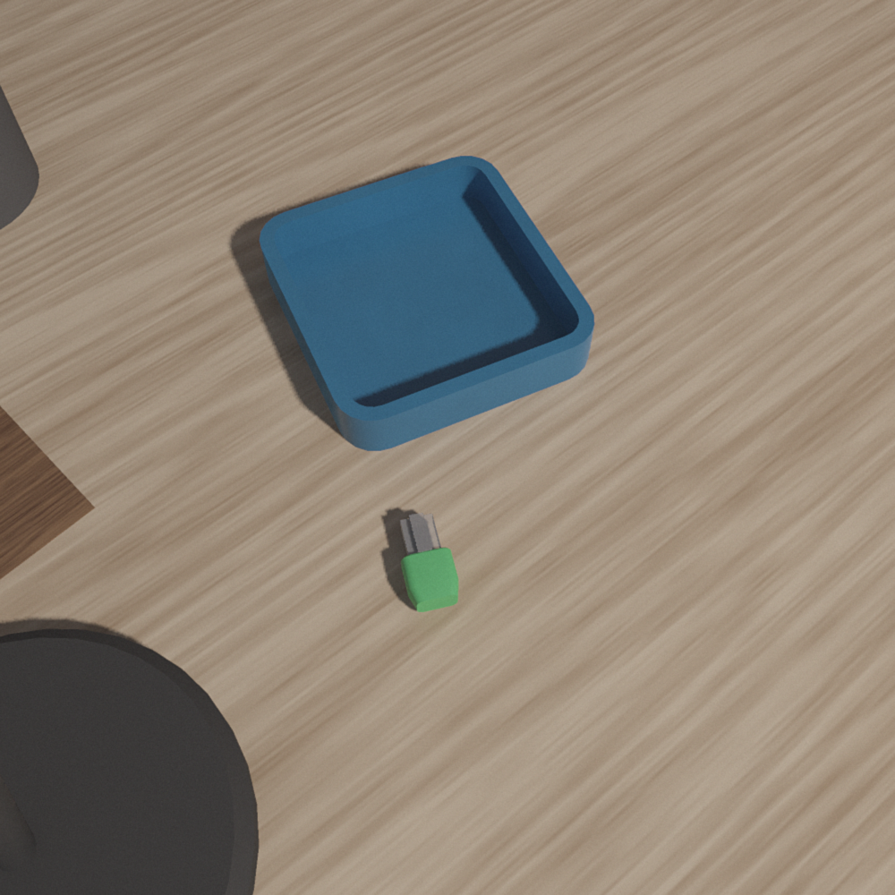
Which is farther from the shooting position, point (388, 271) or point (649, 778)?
point (388, 271)

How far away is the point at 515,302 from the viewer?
41.6cm

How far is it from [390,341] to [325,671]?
0.448ft

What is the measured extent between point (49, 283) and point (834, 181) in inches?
13.61

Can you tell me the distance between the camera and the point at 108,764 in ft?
1.002

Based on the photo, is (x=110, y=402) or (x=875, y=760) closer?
(x=875, y=760)

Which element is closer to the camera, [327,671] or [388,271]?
[327,671]

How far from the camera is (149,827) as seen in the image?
29.6 centimetres

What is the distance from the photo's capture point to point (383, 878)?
1.001 ft

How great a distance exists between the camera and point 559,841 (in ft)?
1.018

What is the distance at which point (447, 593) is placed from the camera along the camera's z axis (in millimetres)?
342

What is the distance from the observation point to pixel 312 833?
312 millimetres

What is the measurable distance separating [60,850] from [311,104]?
34.2cm

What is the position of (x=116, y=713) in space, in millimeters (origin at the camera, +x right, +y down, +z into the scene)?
(-102, 82, 314)

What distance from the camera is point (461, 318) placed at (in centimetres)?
41.2

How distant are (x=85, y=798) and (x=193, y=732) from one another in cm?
3.5

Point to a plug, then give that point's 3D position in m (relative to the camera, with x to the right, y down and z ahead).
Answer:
(428, 565), at (-0.007, 0.040, 0.346)

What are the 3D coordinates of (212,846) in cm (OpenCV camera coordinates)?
(-6.8, 11.5, 29.3)
